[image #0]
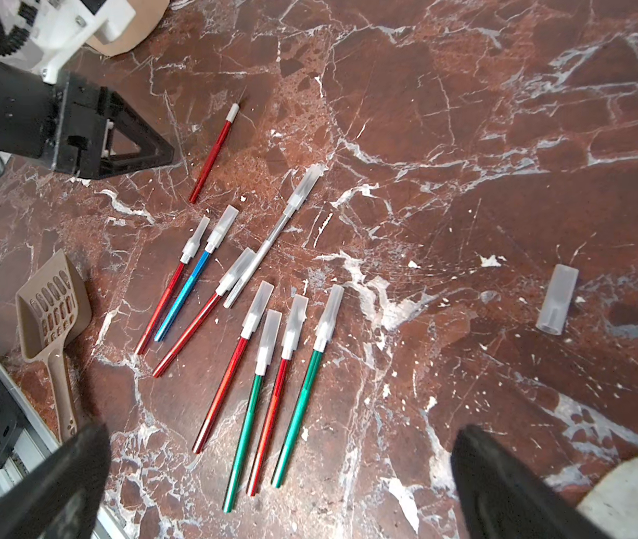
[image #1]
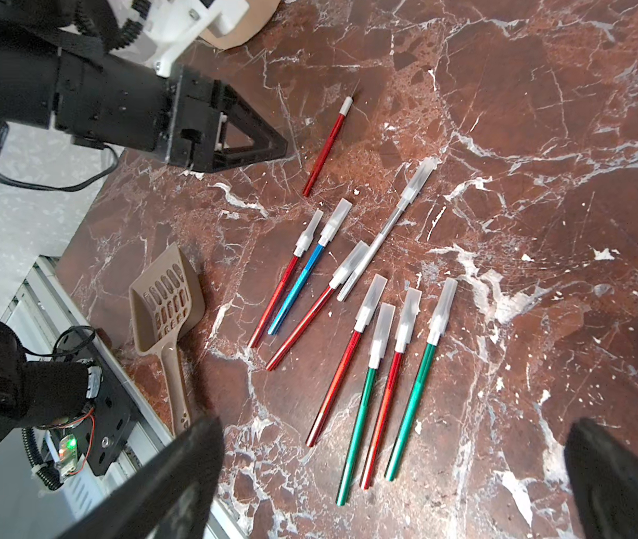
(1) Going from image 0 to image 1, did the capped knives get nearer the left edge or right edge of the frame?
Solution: Right edge
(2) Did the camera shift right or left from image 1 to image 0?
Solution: Right
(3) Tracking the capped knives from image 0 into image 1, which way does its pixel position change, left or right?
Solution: Right
